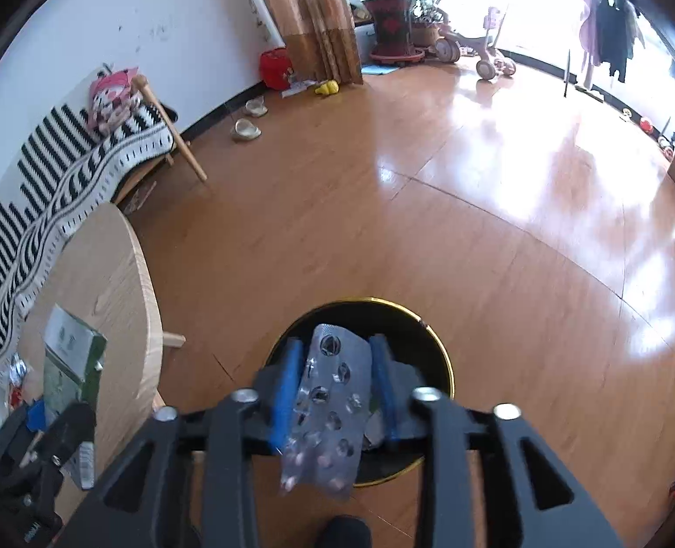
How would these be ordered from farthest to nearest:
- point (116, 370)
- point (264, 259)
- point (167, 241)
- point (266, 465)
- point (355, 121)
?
point (355, 121)
point (167, 241)
point (264, 259)
point (266, 465)
point (116, 370)

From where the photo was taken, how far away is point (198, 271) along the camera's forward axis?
2.678 feet

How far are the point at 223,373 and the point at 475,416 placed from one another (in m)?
0.672

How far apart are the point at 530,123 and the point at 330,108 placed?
1.058m

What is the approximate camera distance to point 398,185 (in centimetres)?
81.8

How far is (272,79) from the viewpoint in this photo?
1.615 meters

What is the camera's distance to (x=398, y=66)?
4.989ft

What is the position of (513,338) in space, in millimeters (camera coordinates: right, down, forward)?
(397, 143, 501)

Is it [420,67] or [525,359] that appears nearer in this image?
[525,359]

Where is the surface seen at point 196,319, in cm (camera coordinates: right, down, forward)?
(-42.0, 13.5, 71.5)

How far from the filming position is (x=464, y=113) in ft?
3.338

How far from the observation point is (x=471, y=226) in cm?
67.9

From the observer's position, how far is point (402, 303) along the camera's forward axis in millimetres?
609

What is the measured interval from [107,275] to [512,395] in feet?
2.372

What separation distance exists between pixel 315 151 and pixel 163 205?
2.705 feet

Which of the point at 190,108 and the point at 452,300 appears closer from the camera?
the point at 452,300

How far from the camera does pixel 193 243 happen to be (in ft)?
2.957
